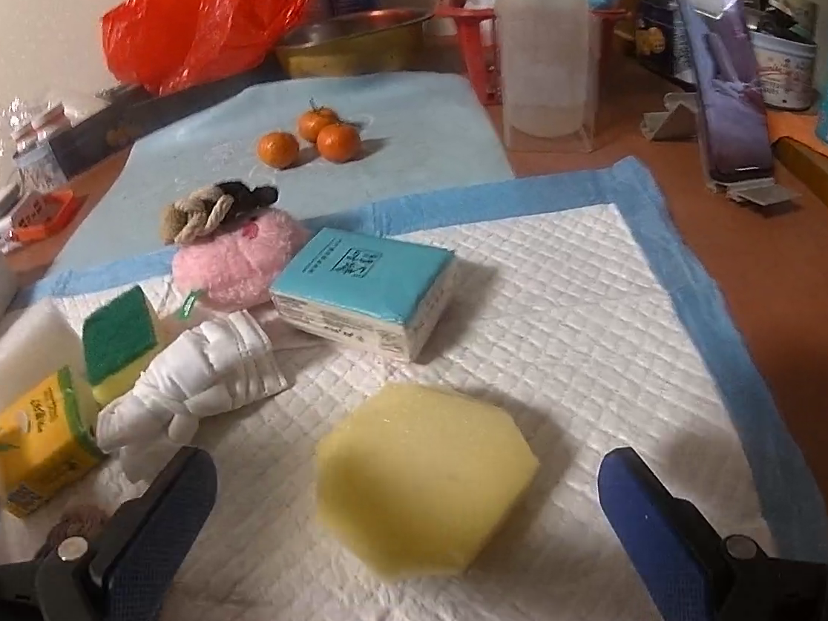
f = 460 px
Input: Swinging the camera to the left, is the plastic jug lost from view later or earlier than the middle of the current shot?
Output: earlier
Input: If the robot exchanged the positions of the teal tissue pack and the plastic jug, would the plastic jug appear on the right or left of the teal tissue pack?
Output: left
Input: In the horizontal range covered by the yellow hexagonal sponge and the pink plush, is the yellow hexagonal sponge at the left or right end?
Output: right
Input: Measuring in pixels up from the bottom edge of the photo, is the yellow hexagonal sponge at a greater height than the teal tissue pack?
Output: no
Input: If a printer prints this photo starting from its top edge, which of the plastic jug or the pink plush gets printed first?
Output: the plastic jug
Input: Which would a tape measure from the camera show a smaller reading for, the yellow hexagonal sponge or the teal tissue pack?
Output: the yellow hexagonal sponge
